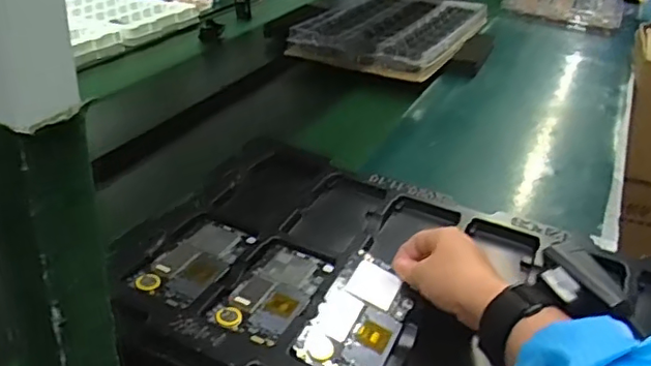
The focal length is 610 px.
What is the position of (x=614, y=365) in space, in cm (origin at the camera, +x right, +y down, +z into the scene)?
(16.6, 10.5, 35.6)

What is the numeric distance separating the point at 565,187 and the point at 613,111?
354 millimetres

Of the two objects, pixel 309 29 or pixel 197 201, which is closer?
pixel 197 201

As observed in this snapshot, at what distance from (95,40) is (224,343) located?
0.955 metres

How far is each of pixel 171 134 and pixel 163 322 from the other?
53.5 centimetres

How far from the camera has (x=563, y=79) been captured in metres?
1.669

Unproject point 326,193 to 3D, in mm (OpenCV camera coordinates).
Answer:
(1, 13, 718)

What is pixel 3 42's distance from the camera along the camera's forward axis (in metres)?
0.258

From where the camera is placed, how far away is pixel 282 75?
118.6cm

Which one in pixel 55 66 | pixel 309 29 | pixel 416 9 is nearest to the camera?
pixel 55 66

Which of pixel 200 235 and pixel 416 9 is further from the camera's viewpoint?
pixel 416 9

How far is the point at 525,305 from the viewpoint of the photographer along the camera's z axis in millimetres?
418

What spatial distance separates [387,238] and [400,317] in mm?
134

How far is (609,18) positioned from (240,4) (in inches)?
39.64

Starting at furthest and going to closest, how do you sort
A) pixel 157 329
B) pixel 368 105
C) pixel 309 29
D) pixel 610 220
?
pixel 309 29 → pixel 368 105 → pixel 610 220 → pixel 157 329

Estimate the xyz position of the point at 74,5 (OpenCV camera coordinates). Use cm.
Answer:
(-64.3, -45.4, 155.2)

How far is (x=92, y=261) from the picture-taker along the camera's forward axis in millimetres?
351

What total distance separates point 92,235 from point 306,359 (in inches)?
8.08

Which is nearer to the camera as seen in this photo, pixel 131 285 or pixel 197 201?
pixel 131 285

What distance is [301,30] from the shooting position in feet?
4.221

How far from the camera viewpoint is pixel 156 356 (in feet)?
1.596

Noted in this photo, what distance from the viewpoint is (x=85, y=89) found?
1.321m

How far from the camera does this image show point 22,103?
0.274m
